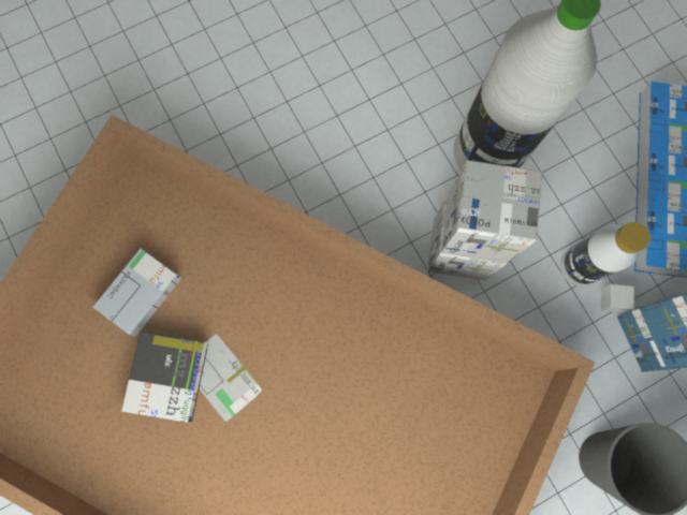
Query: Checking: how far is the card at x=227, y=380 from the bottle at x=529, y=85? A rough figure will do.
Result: Roughly 45 cm.
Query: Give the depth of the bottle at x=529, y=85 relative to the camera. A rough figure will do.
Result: Roughly 57 cm.
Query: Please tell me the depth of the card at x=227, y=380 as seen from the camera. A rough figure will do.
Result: Roughly 74 cm.
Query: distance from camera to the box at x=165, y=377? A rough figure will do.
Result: Roughly 71 cm.
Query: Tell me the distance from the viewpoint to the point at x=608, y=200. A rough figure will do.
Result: Roughly 80 cm.
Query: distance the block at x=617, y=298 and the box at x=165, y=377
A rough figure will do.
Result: Roughly 52 cm.
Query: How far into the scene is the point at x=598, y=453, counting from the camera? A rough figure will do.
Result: Roughly 66 cm.
